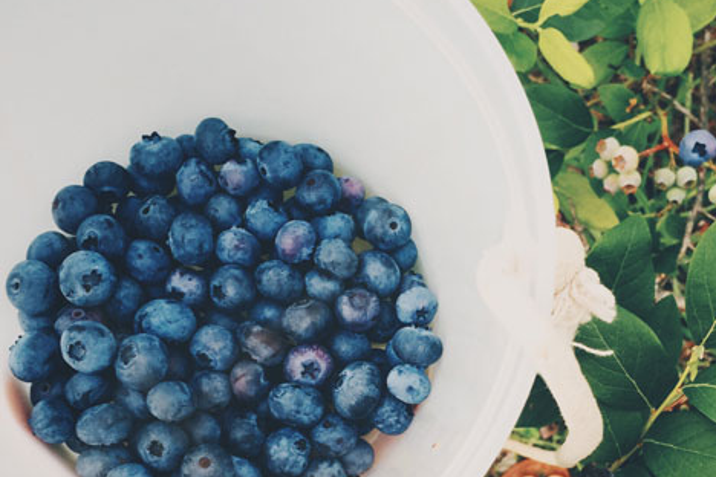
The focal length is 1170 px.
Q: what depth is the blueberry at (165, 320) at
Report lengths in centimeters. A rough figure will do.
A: Around 36 cm.
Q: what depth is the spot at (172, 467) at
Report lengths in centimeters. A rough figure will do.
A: Around 35 cm.
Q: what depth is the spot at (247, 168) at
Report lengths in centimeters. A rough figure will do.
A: Around 36 cm.
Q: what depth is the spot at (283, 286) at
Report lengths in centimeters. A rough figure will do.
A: Around 36 cm.
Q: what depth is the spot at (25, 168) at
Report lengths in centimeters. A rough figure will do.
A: Around 37 cm.
